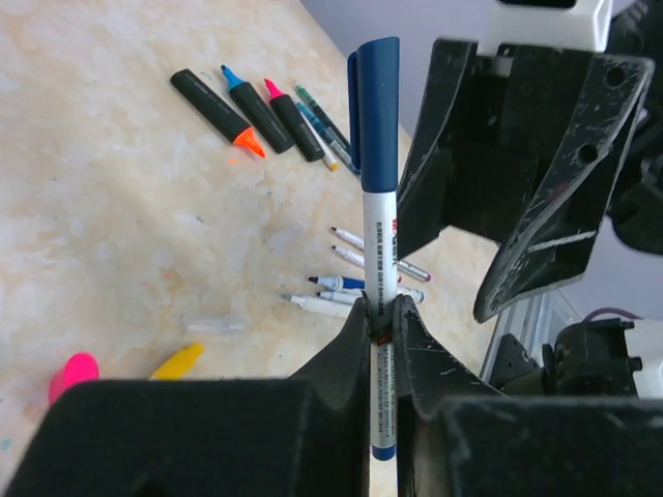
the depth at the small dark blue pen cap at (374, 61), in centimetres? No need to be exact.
12 centimetres
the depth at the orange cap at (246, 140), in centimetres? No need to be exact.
40 centimetres
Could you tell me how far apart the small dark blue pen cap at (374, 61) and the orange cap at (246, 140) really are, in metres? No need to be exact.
0.31 metres
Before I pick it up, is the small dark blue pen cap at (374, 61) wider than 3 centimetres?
no
